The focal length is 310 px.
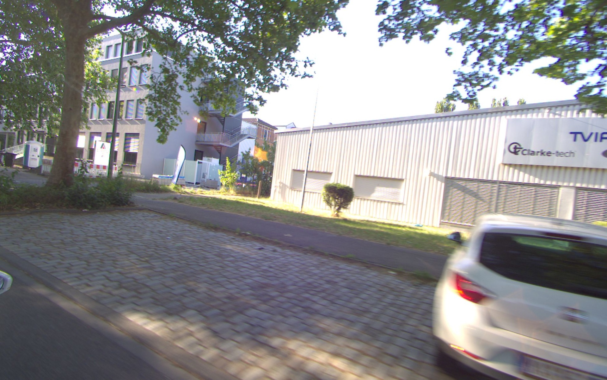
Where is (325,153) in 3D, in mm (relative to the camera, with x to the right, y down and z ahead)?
(1291, -2754, 19837)

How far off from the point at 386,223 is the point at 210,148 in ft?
91.7

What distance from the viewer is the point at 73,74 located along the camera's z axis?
888cm

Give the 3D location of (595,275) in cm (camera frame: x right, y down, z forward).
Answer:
(199, 50, 214)

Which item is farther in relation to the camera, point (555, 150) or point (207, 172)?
point (207, 172)

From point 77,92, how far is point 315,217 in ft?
29.6

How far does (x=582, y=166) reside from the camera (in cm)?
1334

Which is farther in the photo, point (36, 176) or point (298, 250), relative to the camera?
point (36, 176)

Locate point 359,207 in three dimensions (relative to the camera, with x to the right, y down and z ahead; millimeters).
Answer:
(3261, 516, 18552)

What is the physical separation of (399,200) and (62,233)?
15.1 meters

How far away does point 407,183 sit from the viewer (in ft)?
56.5

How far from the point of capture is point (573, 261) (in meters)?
2.23

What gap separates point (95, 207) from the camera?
366 inches

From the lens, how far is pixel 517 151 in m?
14.5

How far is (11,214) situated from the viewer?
7463 millimetres

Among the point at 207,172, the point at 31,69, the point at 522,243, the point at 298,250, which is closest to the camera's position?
the point at 522,243

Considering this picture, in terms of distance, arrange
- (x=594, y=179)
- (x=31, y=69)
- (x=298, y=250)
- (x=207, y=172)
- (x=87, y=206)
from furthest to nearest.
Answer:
(x=207, y=172), (x=31, y=69), (x=594, y=179), (x=87, y=206), (x=298, y=250)

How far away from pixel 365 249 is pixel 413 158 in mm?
10781

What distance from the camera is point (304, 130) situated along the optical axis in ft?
68.0

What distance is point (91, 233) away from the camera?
6717mm

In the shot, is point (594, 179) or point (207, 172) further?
point (207, 172)

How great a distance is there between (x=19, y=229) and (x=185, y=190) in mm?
17657

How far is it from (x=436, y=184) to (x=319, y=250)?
38.1ft
